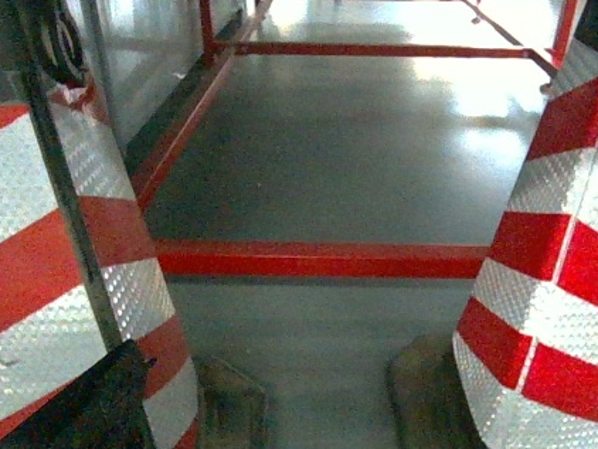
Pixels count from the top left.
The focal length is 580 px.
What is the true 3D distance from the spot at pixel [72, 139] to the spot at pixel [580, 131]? about 40.3 cm
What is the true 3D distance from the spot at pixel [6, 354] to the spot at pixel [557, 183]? about 47.7 cm
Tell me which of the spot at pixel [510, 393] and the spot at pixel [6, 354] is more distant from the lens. the spot at pixel [510, 393]
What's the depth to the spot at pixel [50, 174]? about 39.3 cm
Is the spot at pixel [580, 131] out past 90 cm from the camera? no
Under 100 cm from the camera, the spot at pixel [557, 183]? yes
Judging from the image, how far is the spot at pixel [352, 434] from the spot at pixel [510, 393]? about 24.8 cm
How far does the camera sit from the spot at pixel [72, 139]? about 41.4 cm
